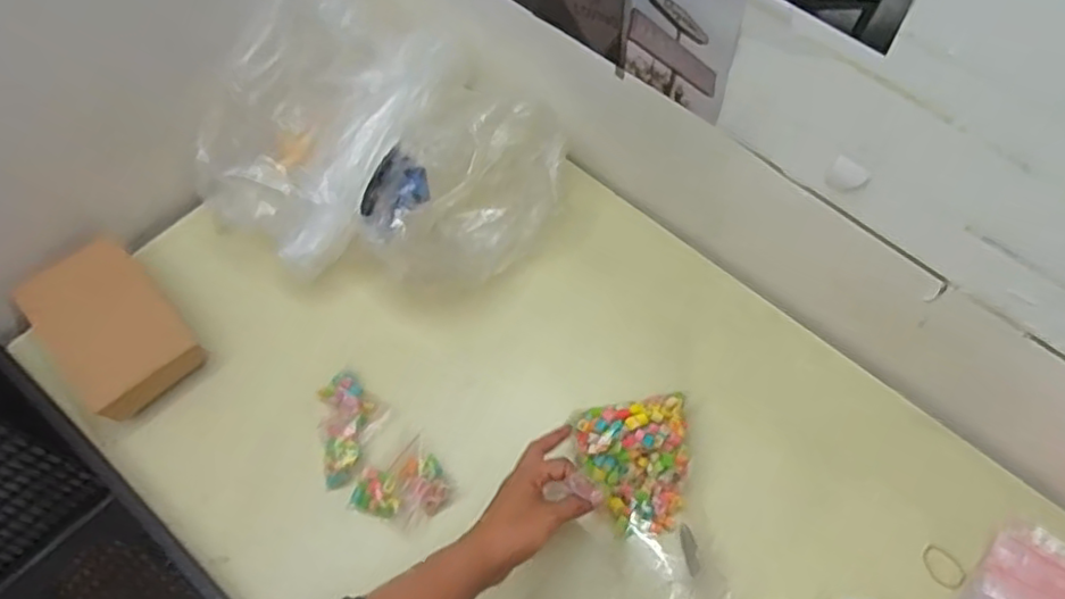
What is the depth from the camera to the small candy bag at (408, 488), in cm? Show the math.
Opposite edges: (357, 512), (441, 463)
Actual size across the view ≈ 9.5 cm
Size in pixels = √((441 - 357)² + (512 - 463)²) = 97 px
Focal length ≈ 710 px
Distance from the camera = focal length × actual size / size in pixels = 710 × 9.5 / 97 = 69.5 cm
